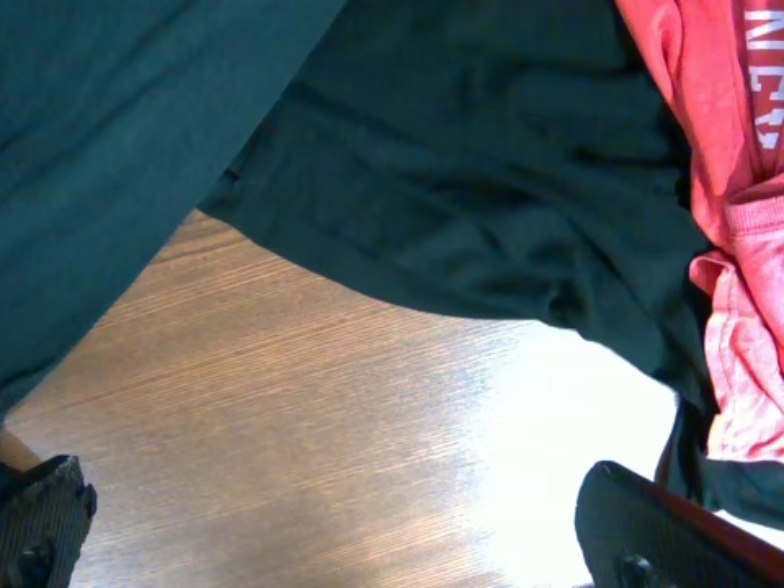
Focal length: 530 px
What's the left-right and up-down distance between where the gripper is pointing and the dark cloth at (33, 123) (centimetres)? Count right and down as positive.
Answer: (-19.6, -2.9)
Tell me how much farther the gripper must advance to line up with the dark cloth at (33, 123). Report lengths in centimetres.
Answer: 28.4
